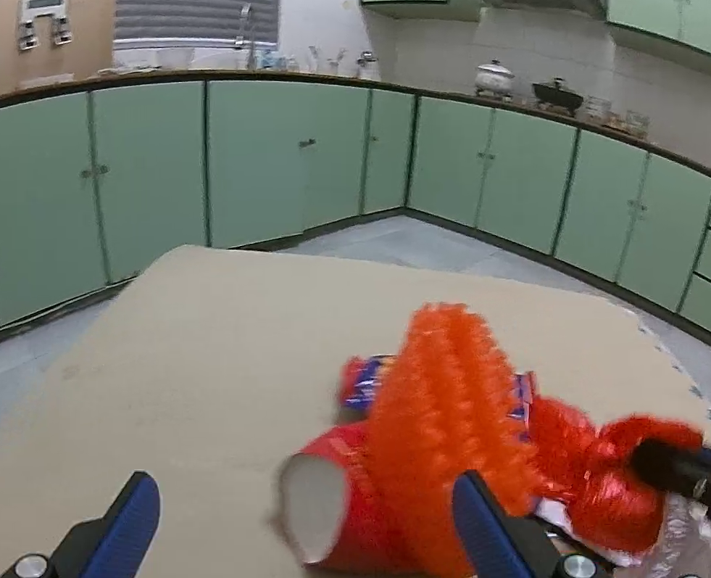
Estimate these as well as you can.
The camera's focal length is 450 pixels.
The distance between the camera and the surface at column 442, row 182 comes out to 2.5 meters.
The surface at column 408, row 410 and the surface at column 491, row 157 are 2.4 meters apart.
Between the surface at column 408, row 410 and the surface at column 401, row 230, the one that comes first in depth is the surface at column 408, row 410.
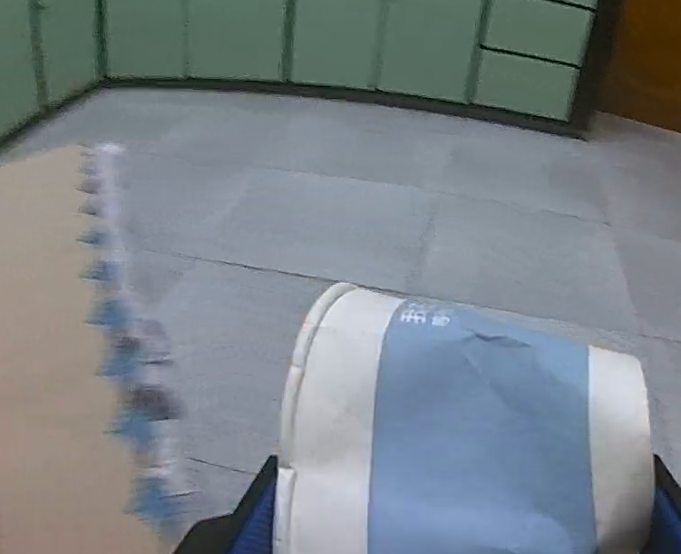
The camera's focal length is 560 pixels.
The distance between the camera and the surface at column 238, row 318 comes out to 1.1 meters.
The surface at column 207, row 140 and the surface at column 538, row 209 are 1.1 meters apart.
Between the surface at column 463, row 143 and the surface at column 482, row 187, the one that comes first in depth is the surface at column 482, row 187.
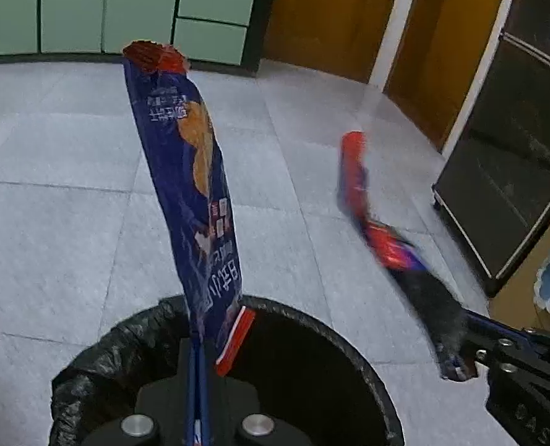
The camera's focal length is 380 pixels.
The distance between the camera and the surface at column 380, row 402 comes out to 0.4 meters.
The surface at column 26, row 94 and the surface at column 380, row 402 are 1.7 meters apart.
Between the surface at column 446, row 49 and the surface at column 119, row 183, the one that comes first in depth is the surface at column 119, row 183.
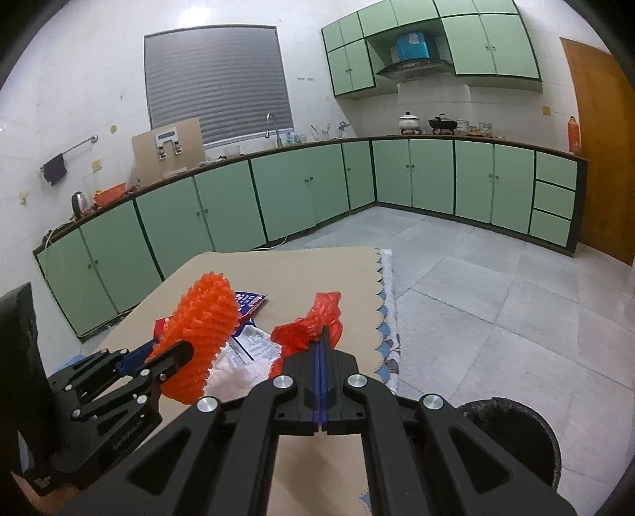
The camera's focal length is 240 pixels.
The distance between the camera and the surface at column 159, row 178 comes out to 1.5 meters.
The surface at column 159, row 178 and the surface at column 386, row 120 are 2.6 meters apart.
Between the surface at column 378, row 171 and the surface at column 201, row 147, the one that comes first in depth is the surface at column 201, row 147.
